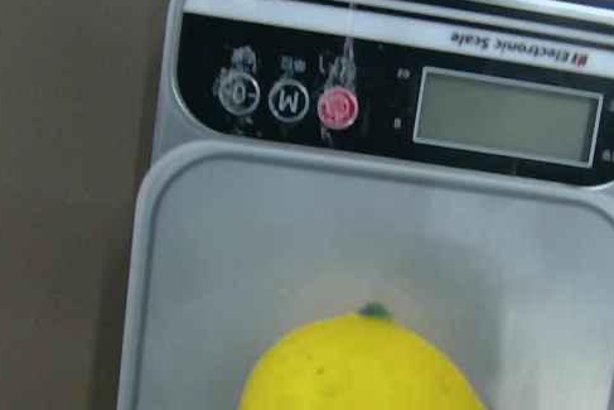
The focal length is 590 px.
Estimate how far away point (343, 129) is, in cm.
16.8
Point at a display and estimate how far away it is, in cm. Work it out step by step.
Pixel: (470, 111)
Opposite edges: (419, 104), (595, 130)
Span in the image = √((595 − 419)² + (130 − 104)²) = 178 px
Real span ≈ 5.2 cm
Distance from the camera = focal length × real span / span in the image = 590 × 5.2 / 178 = 17.2 cm
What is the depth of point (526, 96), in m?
0.170
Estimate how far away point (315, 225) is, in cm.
16.0
